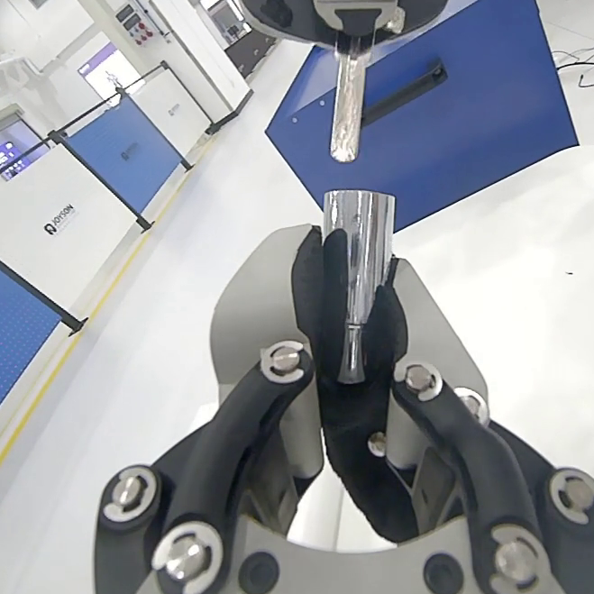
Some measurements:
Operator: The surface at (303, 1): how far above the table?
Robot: Around 33.2 cm.
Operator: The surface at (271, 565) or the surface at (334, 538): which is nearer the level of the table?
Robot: The surface at (334, 538).
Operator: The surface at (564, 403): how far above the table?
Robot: Around 0.0 cm.
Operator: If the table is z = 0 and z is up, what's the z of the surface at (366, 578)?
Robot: Around 27.4 cm.
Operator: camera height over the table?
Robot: Around 33.2 cm.
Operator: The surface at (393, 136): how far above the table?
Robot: Around 11.4 cm.
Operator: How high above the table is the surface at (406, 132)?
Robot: Around 11.1 cm.
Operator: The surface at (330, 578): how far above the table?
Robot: Around 27.6 cm.
